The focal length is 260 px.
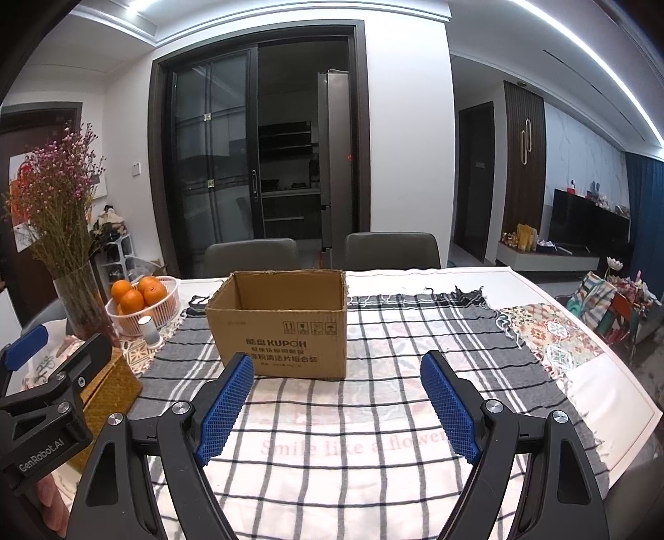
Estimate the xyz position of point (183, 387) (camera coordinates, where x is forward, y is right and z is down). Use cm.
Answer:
(40.3, -29.5, 19.5)

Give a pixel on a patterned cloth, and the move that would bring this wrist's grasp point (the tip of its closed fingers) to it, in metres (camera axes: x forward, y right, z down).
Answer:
[552,332], offset (0.364, 0.578, 0.088)

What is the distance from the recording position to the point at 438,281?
79.3cm

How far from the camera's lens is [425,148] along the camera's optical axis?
1.42 m

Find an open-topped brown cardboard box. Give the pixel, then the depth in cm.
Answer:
(282, 328), 38.5 cm

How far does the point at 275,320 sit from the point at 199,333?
0.31 m

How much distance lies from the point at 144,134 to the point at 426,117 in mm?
1988

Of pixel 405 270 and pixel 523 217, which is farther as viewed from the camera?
pixel 523 217

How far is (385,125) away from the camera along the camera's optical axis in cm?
135.4

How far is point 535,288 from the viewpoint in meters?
0.72

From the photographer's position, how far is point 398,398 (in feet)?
1.28

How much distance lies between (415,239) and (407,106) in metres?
1.04

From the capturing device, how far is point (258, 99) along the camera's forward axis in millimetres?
2821

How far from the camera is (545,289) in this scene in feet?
6.90

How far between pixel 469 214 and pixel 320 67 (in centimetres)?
289.4

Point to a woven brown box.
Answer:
(110, 386)

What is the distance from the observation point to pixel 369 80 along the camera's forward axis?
47.65 inches

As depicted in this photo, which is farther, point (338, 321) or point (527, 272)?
point (527, 272)

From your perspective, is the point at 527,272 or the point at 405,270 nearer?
the point at 405,270

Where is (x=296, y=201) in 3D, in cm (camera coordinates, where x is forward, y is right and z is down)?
(340.9, -54.9, -118.3)
